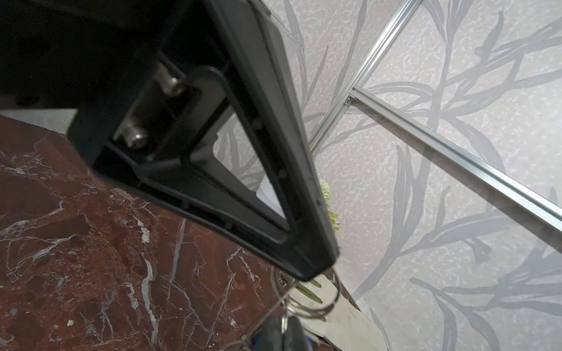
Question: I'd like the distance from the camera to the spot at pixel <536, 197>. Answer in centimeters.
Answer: 47.0

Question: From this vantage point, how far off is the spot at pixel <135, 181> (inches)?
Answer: 3.4

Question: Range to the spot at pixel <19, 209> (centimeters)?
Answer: 32.9

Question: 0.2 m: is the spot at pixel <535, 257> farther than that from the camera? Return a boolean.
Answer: true

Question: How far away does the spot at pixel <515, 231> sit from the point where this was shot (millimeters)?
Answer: 506

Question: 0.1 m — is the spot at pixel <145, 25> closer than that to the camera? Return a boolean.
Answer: true

